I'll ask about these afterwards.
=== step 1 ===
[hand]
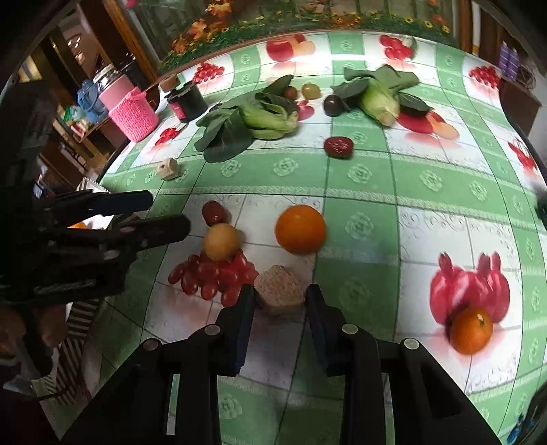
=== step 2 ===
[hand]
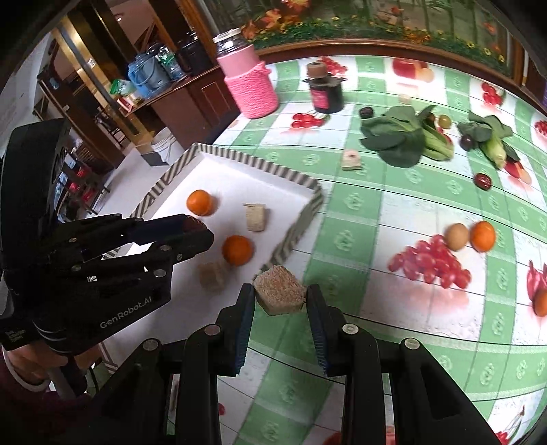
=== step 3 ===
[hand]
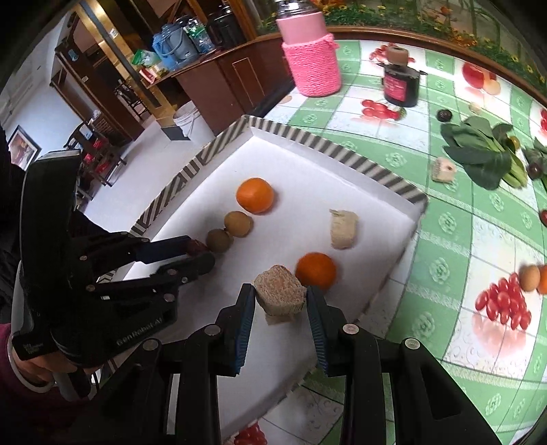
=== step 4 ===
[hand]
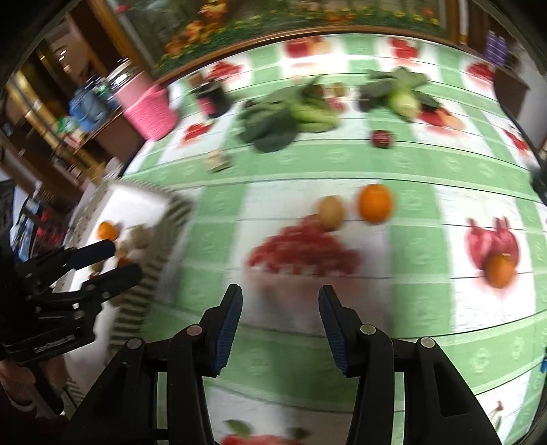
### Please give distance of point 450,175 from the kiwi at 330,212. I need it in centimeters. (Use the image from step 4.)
15.2 cm.

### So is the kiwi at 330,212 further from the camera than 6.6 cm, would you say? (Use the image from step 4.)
Yes.

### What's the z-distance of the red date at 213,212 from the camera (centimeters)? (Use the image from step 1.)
16.3 cm.

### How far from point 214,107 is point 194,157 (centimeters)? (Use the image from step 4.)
10.4 cm.

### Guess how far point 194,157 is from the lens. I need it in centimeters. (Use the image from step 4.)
27.4 cm.

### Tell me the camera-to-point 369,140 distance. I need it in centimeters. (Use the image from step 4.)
20.7 cm.

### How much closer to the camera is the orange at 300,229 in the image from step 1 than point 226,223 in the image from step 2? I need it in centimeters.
12.3 cm.

